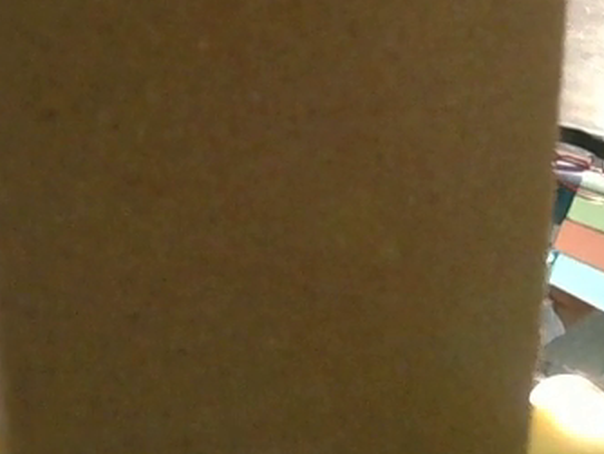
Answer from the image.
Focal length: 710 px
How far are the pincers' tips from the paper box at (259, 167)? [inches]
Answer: Roughly 2.1 in.
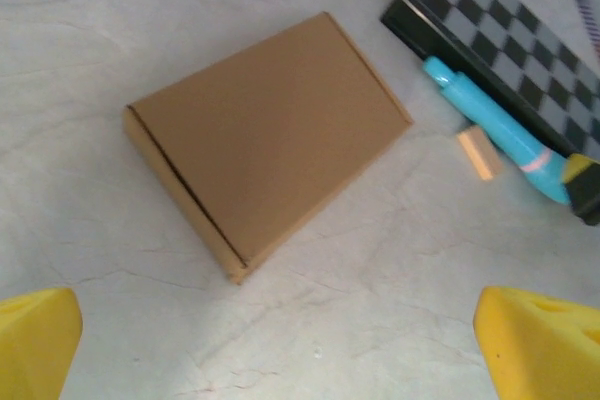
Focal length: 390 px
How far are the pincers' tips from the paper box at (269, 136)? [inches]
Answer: Roughly 8.7 in.
